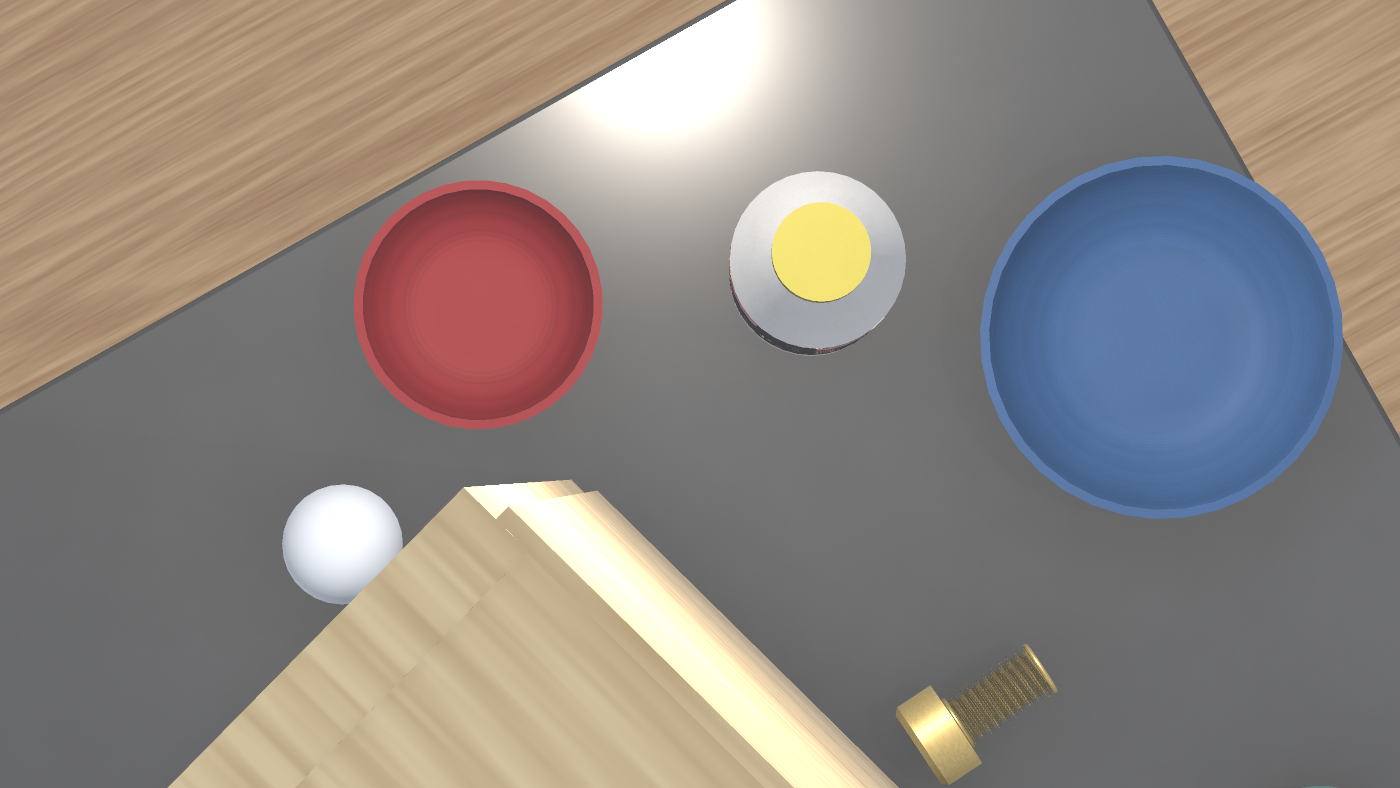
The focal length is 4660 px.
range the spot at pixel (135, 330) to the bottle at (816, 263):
101 centimeters.
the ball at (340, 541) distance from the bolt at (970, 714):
22 centimeters.
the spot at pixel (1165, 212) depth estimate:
156 centimeters.
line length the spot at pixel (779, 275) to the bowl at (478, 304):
19 centimeters.
